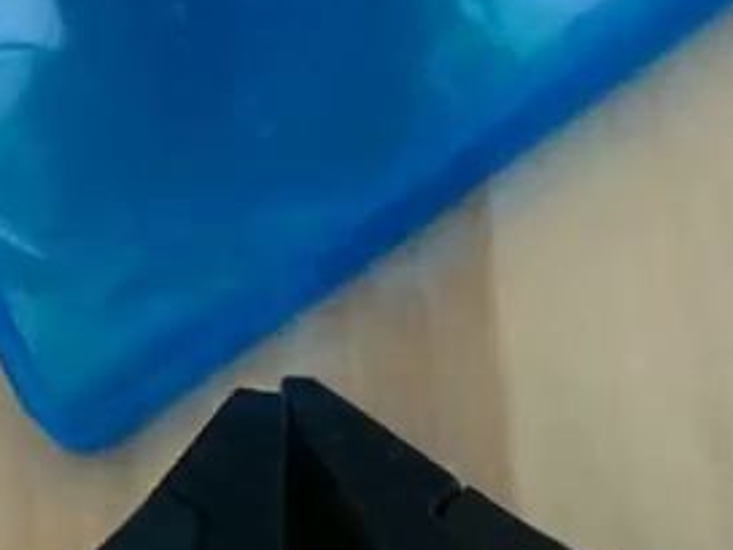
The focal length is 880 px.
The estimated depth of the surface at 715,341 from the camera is 4.2 inches.
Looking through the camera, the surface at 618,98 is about 5.2 inches away.
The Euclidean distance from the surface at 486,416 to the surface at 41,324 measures 2.3 inches.
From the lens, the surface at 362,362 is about 4.5 inches away.
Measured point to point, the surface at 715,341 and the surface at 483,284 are 1.0 inches apart.
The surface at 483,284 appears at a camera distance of 4.6 inches.
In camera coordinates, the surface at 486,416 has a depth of 4.2 inches.
